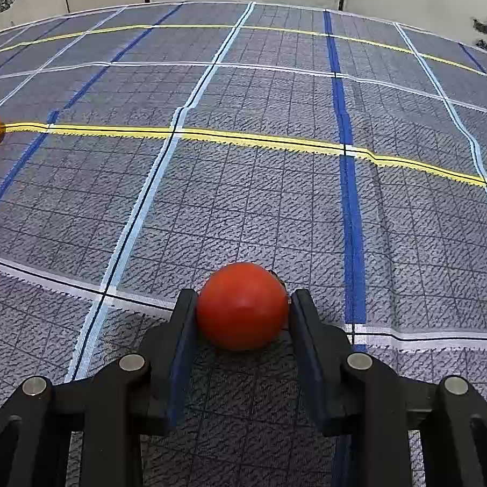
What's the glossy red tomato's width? approx. 3.0 centimeters
